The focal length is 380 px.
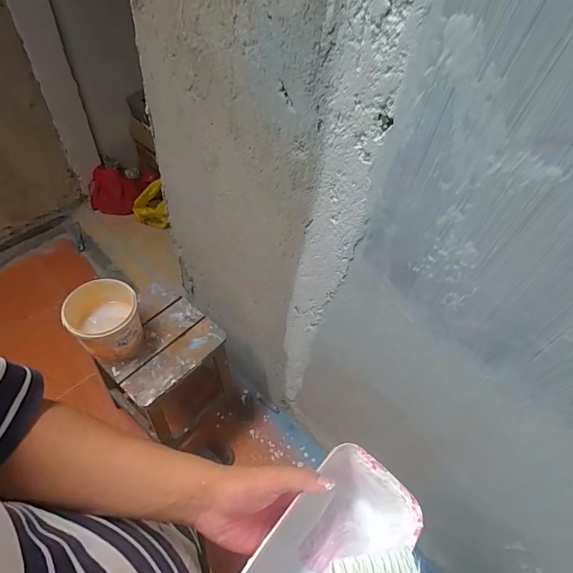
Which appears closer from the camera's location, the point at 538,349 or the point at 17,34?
the point at 538,349

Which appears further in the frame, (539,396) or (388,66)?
(539,396)

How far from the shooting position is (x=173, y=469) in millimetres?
373

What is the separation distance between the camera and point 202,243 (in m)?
1.220

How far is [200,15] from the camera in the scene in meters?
0.667

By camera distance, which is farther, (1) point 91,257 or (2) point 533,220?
(1) point 91,257

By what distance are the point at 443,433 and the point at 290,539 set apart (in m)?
0.510

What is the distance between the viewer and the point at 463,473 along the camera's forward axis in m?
0.796

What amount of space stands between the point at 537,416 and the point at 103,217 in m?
1.854

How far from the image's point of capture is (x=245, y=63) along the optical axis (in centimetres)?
65.4

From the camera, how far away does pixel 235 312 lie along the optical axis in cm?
131.3

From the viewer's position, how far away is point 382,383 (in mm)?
837

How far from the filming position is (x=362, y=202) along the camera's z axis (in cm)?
63.4

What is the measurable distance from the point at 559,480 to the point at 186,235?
1107mm

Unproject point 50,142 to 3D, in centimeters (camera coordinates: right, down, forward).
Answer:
(-93.2, -56.6, 151.1)

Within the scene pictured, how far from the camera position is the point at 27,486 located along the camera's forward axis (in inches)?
13.24

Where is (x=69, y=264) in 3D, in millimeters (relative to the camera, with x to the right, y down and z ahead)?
(-1018, -106, 1801)

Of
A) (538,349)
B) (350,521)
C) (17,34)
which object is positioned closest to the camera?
(350,521)

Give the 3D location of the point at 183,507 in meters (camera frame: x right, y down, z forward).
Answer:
(-0.098, 0.211, 0.367)

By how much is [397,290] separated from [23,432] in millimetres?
571

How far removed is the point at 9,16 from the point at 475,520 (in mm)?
1918

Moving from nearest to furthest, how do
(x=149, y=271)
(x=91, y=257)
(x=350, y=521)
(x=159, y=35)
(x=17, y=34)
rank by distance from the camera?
(x=350, y=521), (x=159, y=35), (x=17, y=34), (x=91, y=257), (x=149, y=271)

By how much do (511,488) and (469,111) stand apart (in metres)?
0.696
